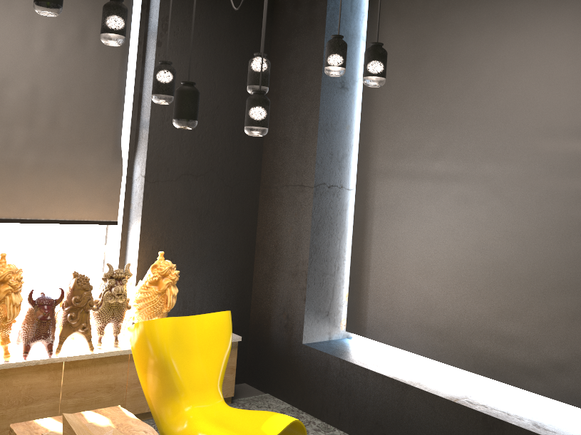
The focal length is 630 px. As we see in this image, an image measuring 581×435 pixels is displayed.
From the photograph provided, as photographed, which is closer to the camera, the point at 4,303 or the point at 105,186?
the point at 4,303

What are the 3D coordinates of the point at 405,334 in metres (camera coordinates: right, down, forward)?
(0.84, 0.85, 4.78)

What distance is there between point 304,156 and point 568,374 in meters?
2.35

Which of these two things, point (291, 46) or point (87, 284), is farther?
point (291, 46)

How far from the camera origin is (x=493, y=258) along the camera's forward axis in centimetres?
423

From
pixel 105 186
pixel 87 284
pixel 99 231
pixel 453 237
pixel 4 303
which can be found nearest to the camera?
pixel 4 303

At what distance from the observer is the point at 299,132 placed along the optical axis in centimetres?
507

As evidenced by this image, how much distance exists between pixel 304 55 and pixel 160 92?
2022 millimetres

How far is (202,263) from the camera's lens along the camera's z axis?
202 inches

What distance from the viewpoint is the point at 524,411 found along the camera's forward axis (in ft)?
12.8

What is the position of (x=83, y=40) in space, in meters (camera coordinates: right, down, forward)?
(-1.54, -1.31, 4.52)

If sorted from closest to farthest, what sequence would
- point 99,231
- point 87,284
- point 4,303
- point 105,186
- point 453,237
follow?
1. point 4,303
2. point 87,284
3. point 453,237
4. point 105,186
5. point 99,231

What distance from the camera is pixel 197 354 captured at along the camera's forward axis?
3.90 metres

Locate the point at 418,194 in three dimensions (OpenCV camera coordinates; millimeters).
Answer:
(939, -172, 4701)

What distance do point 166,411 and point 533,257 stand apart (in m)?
2.40

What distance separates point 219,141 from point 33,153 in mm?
1453

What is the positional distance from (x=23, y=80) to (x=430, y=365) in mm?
3534

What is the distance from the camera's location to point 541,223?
3984 mm

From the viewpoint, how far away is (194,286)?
5113 mm

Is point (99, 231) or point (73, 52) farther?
point (99, 231)

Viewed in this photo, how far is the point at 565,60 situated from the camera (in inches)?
152

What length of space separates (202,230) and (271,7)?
2019 mm

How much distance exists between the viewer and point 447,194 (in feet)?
14.8
